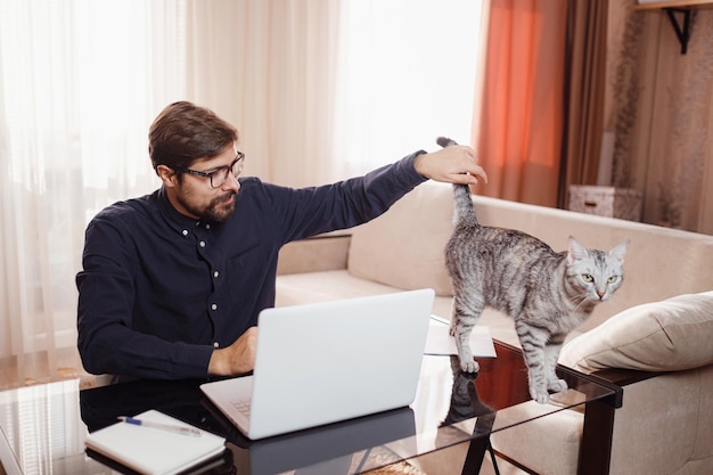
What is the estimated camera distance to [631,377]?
5.46ft

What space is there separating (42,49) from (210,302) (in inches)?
70.4

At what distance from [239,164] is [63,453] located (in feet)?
2.54

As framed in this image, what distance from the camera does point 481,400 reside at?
1.33m

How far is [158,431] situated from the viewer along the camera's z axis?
1.10m

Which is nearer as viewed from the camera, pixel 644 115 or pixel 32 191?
pixel 32 191

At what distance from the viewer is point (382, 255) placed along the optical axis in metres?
3.30

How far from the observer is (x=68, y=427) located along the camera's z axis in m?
1.17

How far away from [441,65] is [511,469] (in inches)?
105

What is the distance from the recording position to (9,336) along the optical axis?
118 inches

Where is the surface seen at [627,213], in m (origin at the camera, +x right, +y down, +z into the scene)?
(1.57, -0.14, 4.28)

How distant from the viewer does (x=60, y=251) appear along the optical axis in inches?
121

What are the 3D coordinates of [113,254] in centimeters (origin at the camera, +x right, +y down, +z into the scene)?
(-51, 4, 154)

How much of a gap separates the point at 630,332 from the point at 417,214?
1.63 metres

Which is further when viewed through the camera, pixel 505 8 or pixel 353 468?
pixel 505 8

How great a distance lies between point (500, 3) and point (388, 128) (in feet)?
3.04

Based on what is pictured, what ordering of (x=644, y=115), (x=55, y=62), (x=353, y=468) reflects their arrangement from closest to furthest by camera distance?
(x=353, y=468), (x=55, y=62), (x=644, y=115)

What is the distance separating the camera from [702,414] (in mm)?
1869

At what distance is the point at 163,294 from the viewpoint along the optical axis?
5.38 feet

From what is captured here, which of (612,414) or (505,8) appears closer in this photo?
(612,414)

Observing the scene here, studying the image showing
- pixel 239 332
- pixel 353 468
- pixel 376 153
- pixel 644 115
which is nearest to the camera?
pixel 353 468

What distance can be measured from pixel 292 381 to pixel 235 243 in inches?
26.5

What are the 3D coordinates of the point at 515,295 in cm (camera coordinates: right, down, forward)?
(30, 11, 139)
